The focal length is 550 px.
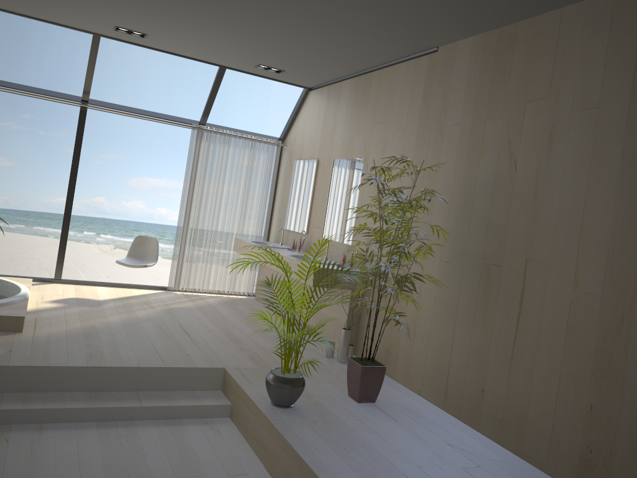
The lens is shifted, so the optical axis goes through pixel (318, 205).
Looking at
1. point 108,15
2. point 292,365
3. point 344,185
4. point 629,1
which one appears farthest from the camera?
point 344,185

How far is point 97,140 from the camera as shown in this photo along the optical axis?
15947 millimetres

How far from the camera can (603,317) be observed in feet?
9.55

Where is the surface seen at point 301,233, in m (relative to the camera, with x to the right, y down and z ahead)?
(-0.20, 0.32, 6.50)

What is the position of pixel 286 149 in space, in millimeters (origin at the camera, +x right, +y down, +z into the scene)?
(-424, -752, 7285)

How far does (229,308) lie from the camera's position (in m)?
6.36

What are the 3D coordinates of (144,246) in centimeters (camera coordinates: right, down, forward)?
(-204, 48, 644)

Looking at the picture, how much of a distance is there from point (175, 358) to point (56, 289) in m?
2.53

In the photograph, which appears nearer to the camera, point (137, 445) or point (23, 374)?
point (137, 445)

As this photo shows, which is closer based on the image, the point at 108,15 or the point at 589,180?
the point at 589,180

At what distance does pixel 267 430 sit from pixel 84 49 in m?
15.1

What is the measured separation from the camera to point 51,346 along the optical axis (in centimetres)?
403

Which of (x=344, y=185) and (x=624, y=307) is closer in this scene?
(x=624, y=307)

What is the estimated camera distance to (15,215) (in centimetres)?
1509

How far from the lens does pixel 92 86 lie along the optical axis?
15800 mm

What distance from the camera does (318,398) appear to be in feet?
12.4

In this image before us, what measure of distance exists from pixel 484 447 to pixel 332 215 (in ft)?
9.80

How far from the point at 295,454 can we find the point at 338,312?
232cm

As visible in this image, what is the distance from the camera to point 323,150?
6270 millimetres

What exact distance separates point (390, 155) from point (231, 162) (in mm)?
2700

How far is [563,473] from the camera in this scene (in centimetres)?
300

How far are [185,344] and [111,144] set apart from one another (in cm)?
1285

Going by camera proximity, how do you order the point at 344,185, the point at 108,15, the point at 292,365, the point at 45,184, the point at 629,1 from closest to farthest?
the point at 629,1
the point at 292,365
the point at 108,15
the point at 344,185
the point at 45,184
